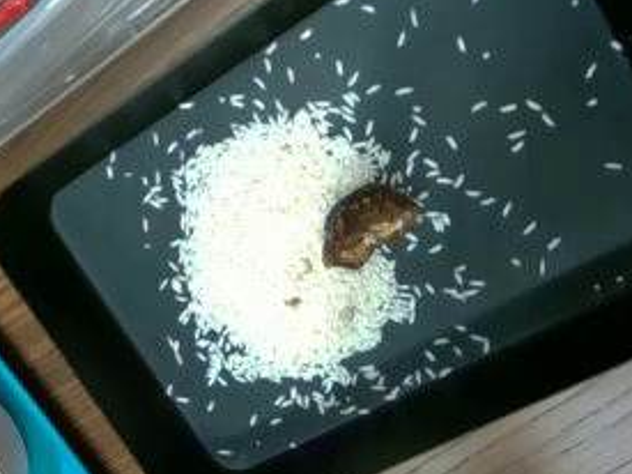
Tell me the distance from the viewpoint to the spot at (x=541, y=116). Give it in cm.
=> Somewhere near 31.1cm.
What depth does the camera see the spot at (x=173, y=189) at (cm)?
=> The depth is 33.5cm.
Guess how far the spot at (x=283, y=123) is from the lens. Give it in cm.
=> 32.2cm or so.
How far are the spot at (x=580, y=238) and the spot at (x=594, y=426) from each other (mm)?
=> 88mm or so.
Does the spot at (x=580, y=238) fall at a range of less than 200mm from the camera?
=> no
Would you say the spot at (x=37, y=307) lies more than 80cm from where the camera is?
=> no
